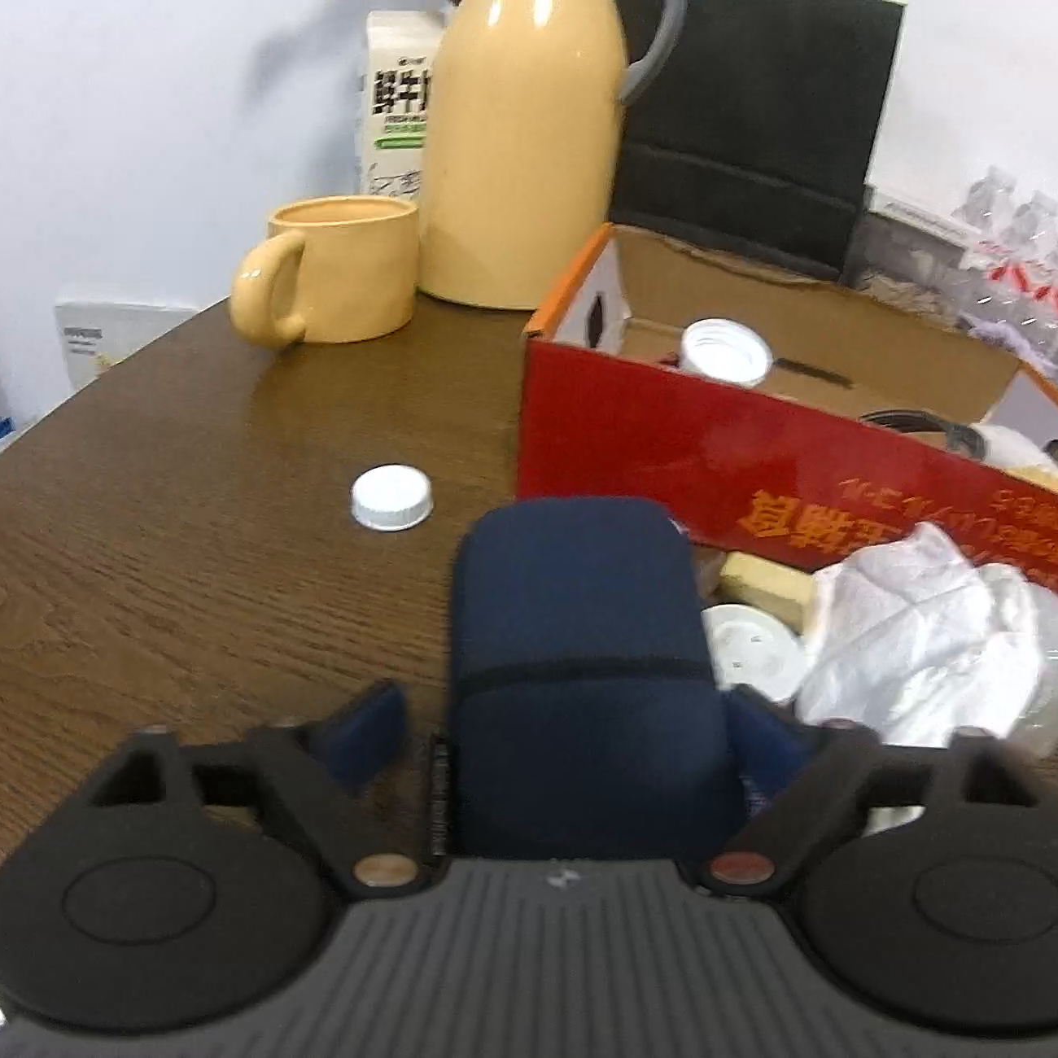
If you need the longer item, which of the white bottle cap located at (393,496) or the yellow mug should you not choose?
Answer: the white bottle cap
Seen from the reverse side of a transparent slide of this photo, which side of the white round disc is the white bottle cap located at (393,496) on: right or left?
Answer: right
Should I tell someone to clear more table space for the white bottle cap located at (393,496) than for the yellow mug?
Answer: no
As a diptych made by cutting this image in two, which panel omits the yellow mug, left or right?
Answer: right
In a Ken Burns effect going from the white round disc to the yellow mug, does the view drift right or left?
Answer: left
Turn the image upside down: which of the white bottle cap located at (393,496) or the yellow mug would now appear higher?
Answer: the white bottle cap
